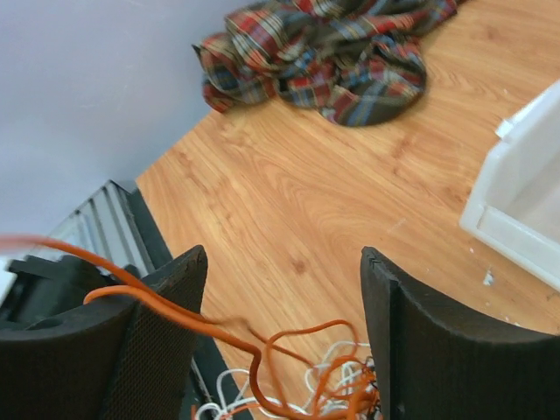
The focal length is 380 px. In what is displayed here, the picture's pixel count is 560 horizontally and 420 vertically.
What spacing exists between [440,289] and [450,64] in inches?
10.84

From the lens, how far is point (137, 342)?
8.7 centimetres

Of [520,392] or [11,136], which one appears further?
[11,136]

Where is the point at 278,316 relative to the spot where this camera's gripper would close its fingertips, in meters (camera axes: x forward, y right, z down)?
(0.218, -0.003, 0.085)

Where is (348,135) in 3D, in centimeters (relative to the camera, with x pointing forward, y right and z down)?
(44.6, 8.3, -9.0)

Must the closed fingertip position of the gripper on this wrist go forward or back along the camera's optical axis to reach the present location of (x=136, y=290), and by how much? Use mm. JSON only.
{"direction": "back", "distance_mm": 50}

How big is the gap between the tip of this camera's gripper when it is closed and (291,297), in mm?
232

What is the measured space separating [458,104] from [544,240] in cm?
20.0

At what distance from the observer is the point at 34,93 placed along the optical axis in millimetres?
529

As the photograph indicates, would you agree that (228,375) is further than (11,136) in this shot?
No

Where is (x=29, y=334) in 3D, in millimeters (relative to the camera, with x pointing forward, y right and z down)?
(62, -40, 20)

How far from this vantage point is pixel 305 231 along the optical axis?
0.404 meters

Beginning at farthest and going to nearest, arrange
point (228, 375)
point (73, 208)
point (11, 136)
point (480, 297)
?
1. point (73, 208)
2. point (11, 136)
3. point (228, 375)
4. point (480, 297)

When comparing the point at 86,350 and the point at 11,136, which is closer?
the point at 86,350

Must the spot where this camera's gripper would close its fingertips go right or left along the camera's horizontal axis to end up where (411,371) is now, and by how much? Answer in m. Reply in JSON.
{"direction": "right", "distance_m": 0.028}

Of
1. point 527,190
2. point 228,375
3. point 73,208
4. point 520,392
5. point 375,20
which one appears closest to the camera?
point 520,392

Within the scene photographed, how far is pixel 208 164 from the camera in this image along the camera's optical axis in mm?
548

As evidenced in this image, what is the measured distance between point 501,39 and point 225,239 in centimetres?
39.4

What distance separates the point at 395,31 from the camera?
1.428 feet

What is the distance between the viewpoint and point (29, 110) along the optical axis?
53.8cm

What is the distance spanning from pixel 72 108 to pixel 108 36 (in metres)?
0.118

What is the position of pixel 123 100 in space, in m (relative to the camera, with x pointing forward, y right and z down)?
(0.587, -0.239, -0.169)

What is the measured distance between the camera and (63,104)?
1.816ft

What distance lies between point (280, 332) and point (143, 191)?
0.347 metres

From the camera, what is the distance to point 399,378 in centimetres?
9.3

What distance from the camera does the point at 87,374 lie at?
0.219ft

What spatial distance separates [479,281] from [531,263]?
0.158 ft
